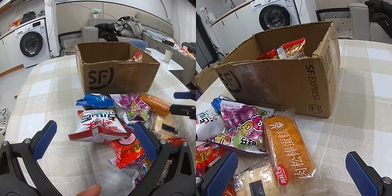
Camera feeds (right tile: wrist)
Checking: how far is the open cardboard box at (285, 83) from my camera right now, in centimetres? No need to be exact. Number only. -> 18
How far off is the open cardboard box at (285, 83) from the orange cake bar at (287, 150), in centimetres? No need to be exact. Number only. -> 9
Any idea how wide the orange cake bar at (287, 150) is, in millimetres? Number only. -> 45
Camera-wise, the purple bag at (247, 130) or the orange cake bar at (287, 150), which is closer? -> orange cake bar
